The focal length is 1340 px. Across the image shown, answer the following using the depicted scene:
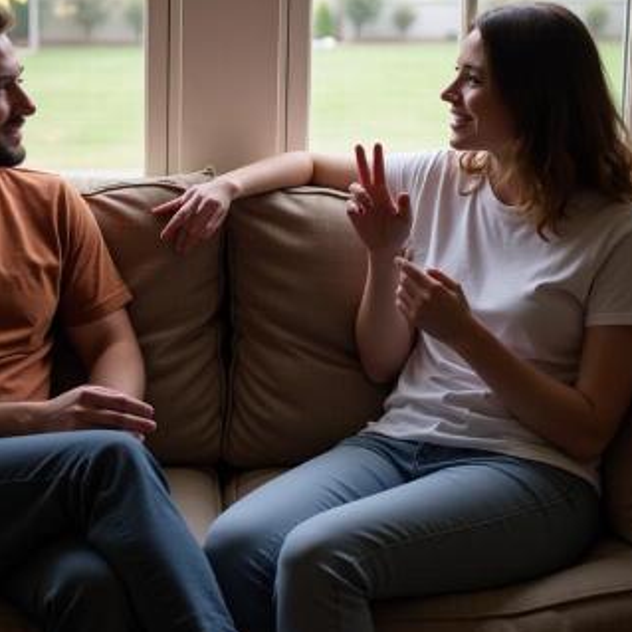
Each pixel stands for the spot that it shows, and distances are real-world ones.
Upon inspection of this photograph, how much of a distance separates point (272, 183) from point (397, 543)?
79cm

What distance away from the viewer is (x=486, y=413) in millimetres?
2102

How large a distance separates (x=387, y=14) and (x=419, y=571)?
130cm

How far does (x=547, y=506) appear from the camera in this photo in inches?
78.6

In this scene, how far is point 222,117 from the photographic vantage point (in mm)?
2662

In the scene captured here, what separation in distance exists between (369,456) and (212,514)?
0.89ft

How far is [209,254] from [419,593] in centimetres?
76

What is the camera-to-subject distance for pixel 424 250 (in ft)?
7.41

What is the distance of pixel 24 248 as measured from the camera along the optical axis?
217 centimetres

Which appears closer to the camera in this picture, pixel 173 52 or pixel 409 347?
pixel 409 347

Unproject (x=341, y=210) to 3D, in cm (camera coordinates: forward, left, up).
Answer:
(243, -5, 19)

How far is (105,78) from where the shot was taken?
273cm

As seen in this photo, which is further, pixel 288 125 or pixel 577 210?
pixel 288 125

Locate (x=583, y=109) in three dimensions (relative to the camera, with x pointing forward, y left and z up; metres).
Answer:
(2.08, -0.41, 0.32)

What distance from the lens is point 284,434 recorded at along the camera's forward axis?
93.1 inches

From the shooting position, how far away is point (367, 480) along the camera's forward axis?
2.09 m

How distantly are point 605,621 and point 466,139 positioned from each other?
75cm

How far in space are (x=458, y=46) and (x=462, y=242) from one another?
75cm

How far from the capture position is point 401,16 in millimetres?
2765

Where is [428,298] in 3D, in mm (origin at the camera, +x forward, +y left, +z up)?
(2012, -166, 27)
